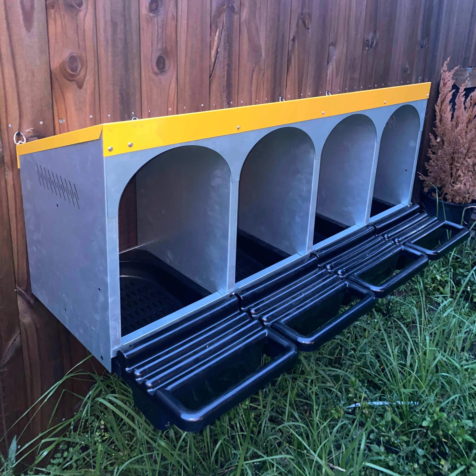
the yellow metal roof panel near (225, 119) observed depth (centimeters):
148
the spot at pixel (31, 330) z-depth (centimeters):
169
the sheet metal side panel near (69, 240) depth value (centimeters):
148
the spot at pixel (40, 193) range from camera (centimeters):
152
